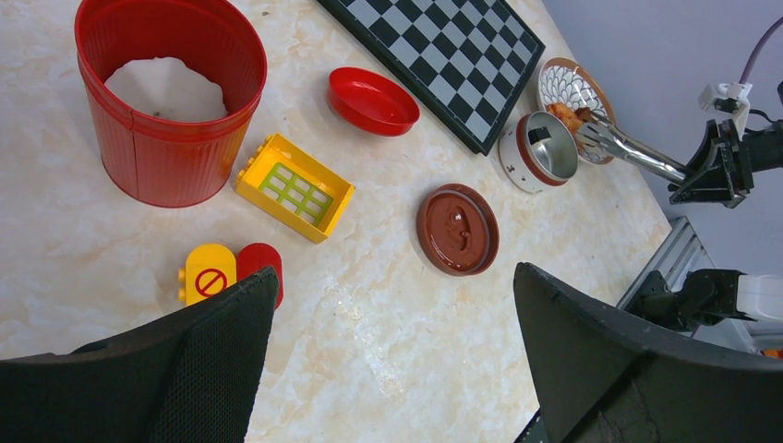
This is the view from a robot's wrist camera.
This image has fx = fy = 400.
Using clock directions with 12 straight ahead, is the red cup nearer 3 o'clock or 9 o'clock for someone behind the camera facing the same way?
A. 3 o'clock
B. 9 o'clock
Answer: B.
If a robot cleared objects in order of distance from the camera, nearest first, would the round brown lid be cleared before the red cup?
A. no
B. yes
Answer: A.
A tray lid slides in from the camera's right side. Which is hidden first: the round brown lid or the red cup?
A. the red cup
B. the round brown lid
Answer: B.
Moving straight from the camera at a steady speed, which of the round brown lid or the red cup would be reached later?
A. the round brown lid
B. the red cup
Answer: A.
To tap the round brown lid on the edge nearest to the gripper, which edge should the gripper aim for, right or left as seen by the camera?
A. left
B. right
Answer: A.
